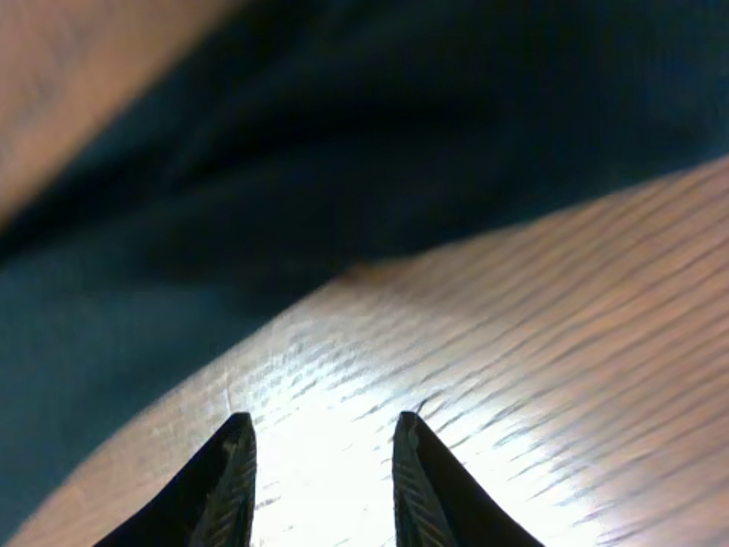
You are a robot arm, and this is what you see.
* **point (664, 450) camera depth:** 13.7cm.
* **point (61, 432) depth value:** 14.0cm.
* **point (403, 158) depth value:** 12.4cm.
* **point (403, 158) to point (511, 303) straight line:** 4.6cm.
* **point (511, 303) camera depth:** 13.0cm.
